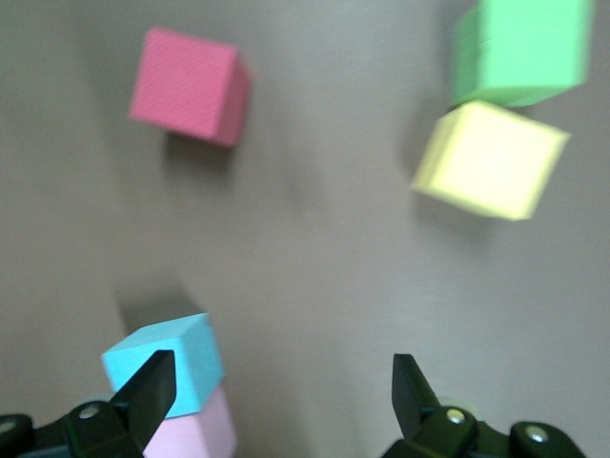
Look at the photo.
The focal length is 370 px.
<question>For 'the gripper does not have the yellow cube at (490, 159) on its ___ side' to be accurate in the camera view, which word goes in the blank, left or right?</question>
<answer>left</answer>
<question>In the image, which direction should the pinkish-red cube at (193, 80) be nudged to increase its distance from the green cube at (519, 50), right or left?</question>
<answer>left</answer>
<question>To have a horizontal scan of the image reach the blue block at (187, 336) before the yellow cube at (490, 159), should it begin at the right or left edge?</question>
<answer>left</answer>
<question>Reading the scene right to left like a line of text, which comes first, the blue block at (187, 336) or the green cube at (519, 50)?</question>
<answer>the green cube</answer>
